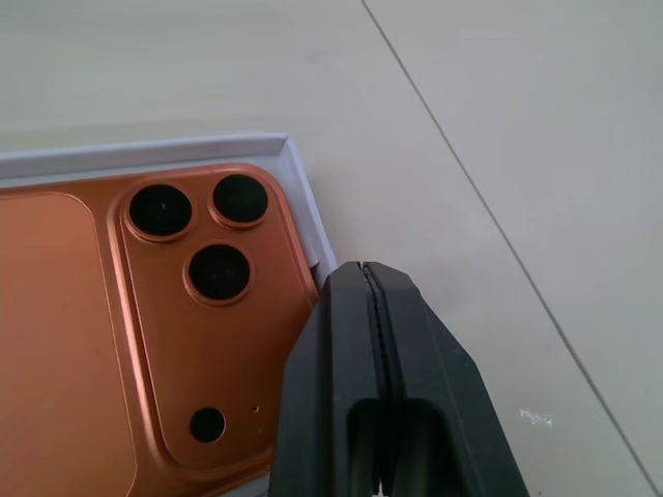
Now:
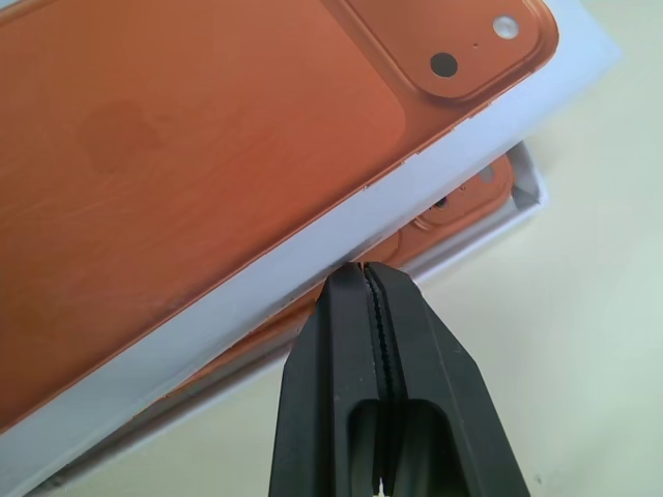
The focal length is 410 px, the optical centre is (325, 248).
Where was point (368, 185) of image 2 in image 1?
out of view
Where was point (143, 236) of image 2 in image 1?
out of view
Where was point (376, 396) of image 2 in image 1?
on the gripper
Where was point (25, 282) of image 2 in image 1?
out of view
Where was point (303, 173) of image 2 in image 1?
out of view
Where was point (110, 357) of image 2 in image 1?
out of view
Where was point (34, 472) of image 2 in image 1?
out of view
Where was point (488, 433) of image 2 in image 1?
on the gripper
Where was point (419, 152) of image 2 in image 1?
out of view
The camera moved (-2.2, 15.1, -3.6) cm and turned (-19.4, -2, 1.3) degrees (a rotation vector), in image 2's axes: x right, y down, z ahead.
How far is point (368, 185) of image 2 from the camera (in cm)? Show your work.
In image 1: out of view, so can't triangulate
Depth ≈ 9.4 cm
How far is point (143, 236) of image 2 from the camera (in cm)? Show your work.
In image 1: out of view, so can't triangulate
Depth ≈ 9.4 cm
